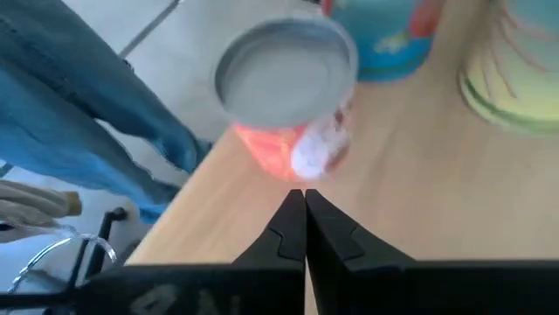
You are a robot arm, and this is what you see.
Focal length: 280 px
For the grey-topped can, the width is 5.5 cm.
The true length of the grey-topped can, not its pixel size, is 7.9 cm.
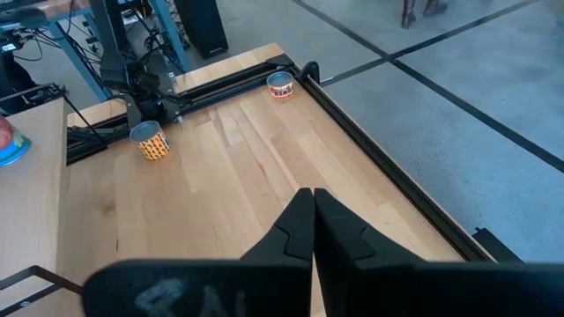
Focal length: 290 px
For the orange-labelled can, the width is 6.1 cm.
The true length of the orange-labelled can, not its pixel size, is 8.6 cm.
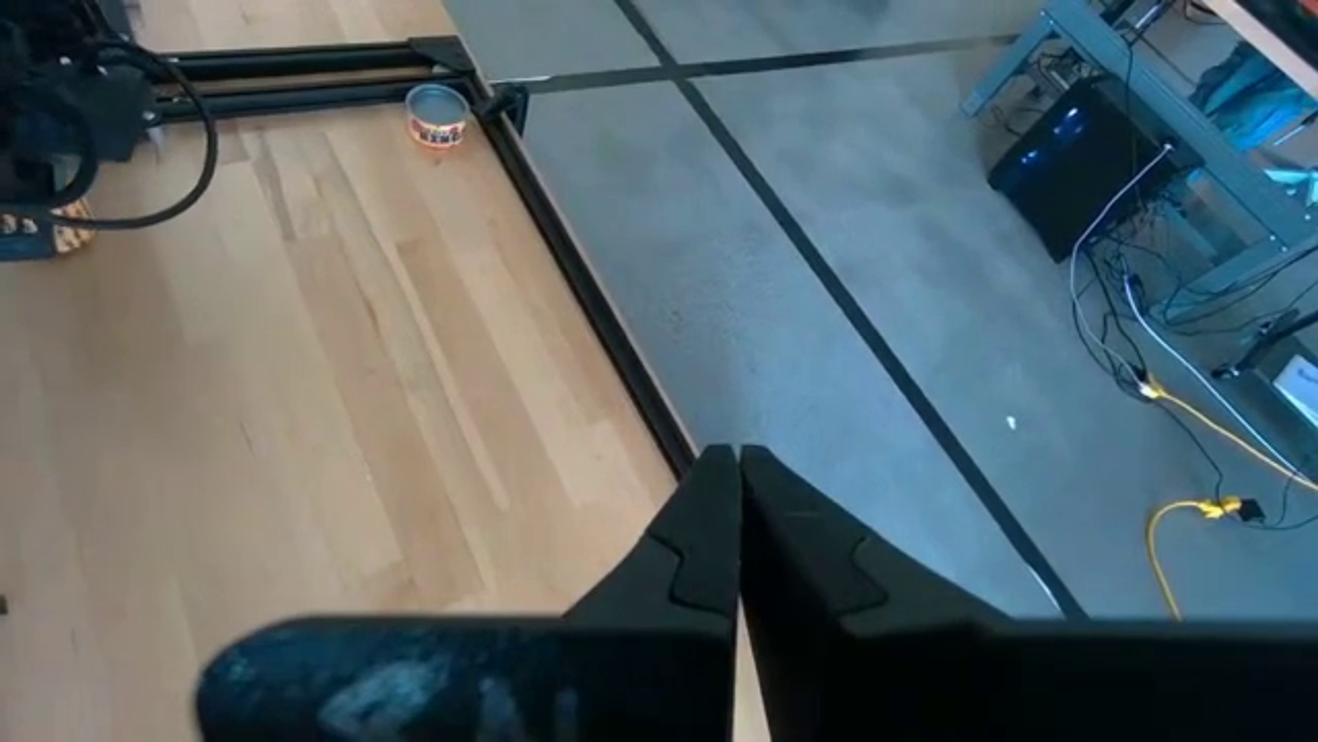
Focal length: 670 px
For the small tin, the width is 6.4 cm.
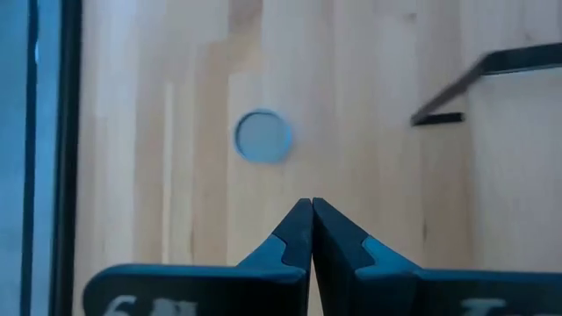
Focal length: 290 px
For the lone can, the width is 7.0 cm.
